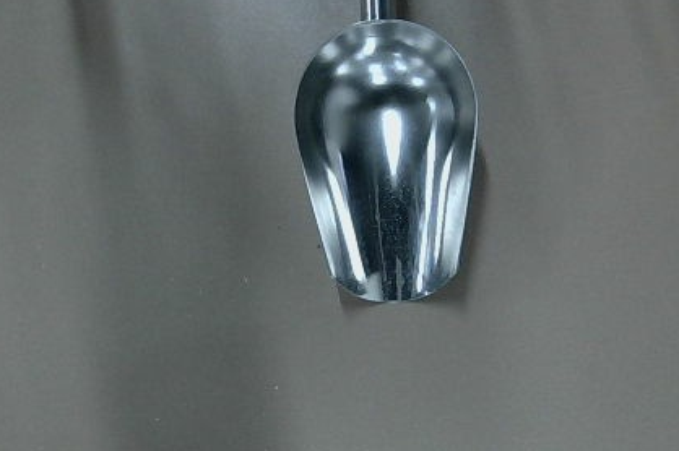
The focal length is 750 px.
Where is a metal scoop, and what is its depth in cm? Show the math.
Position in the image: (387, 98)
Endpoints: (298, 94), (475, 94)
Span in pixels = 475 - 298 = 177 px
Actual span ≈ 9.3 cm
Depth = focal length * actual span / span in pixels = 750 * 9.3 / 177 = 39.4 cm
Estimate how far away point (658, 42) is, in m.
0.425
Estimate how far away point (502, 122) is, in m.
0.429
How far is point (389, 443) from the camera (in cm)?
41.3
